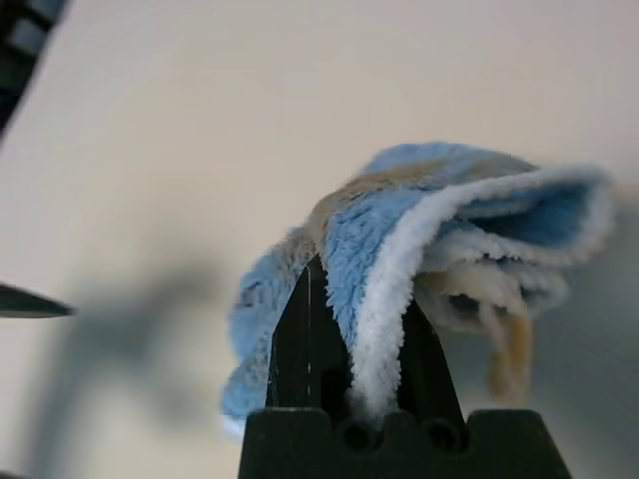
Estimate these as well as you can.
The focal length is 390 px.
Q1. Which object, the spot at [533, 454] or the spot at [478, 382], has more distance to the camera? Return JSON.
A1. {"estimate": "spot at [478, 382]"}

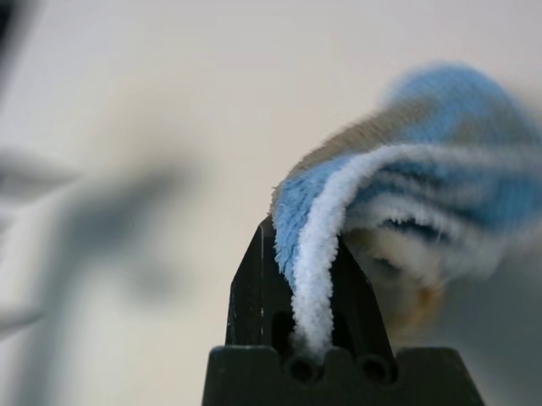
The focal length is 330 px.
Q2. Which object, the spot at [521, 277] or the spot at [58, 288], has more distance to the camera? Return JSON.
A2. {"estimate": "spot at [58, 288]"}

